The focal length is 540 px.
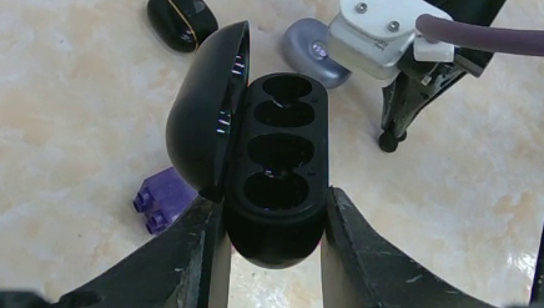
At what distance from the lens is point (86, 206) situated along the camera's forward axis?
1.104 feet

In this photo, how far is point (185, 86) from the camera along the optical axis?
132 mm

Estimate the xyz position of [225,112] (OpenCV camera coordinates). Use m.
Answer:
(-0.011, -0.010, 0.127)

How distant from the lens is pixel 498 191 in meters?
0.474

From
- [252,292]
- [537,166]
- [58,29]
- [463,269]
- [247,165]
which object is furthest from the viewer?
[537,166]

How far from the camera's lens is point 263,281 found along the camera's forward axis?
360mm

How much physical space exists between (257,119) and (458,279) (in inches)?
13.14

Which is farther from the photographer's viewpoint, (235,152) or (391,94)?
(391,94)

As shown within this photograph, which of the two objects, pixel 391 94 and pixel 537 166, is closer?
pixel 391 94

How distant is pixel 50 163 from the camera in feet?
1.110

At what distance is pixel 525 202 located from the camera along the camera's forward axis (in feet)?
1.578

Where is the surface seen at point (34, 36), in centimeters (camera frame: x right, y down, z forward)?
(-16.5, -8.1, 37.0)

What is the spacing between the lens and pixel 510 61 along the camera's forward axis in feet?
1.836

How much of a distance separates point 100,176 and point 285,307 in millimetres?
147

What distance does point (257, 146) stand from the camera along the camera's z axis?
5.18 inches

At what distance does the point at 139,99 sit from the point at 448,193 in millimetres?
262

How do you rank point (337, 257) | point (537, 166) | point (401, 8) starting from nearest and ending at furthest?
point (337, 257)
point (401, 8)
point (537, 166)

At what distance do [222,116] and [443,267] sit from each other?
0.340 metres

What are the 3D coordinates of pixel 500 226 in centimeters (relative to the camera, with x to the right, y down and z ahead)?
(19.4, 6.1, 45.8)

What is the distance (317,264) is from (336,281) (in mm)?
283

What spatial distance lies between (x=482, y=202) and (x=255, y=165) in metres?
0.384

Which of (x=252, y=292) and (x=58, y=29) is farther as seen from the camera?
(x=58, y=29)

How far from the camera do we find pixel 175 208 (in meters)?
0.323
